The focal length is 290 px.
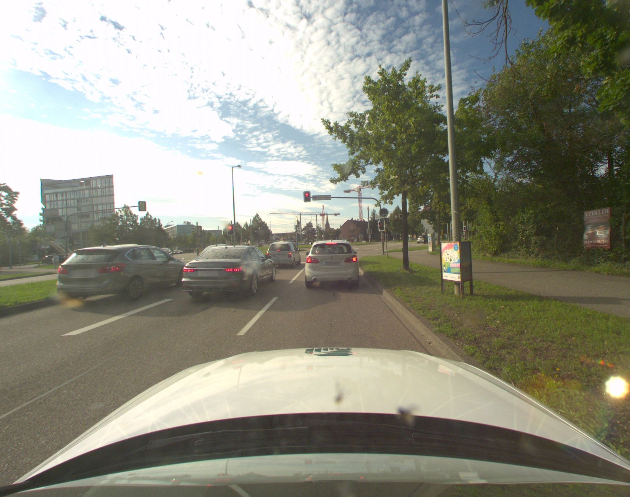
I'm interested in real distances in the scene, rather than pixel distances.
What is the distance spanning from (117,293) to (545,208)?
14172 millimetres

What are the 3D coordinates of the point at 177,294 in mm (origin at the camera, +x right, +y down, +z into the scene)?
(-4223, 1380, 8993)

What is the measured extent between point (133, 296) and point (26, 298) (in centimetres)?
261

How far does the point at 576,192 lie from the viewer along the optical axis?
31.1 ft

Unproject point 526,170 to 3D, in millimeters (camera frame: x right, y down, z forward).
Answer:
(7560, -2751, 9852)

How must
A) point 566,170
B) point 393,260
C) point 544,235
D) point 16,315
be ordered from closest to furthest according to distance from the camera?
point 16,315 < point 566,170 < point 544,235 < point 393,260

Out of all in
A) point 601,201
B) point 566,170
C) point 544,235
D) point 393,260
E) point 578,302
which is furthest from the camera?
point 393,260

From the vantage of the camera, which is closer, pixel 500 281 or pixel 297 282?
pixel 500 281

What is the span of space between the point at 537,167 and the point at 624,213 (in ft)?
9.95

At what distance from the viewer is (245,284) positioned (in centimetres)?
760

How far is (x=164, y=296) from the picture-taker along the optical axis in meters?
8.69

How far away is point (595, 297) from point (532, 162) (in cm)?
600

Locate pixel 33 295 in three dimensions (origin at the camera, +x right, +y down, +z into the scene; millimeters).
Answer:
(-7874, 1291, 8317)

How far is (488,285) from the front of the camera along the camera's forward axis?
7287 mm

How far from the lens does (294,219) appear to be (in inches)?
1664

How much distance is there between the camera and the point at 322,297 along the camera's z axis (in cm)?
774

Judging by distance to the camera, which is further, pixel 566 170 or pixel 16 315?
pixel 566 170

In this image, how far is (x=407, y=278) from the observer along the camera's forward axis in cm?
934

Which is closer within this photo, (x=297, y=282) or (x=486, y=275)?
(x=486, y=275)

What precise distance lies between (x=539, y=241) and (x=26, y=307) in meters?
16.2

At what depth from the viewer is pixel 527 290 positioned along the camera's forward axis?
6.48 m

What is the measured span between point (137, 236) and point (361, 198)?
225 ft

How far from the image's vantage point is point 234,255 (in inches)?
327
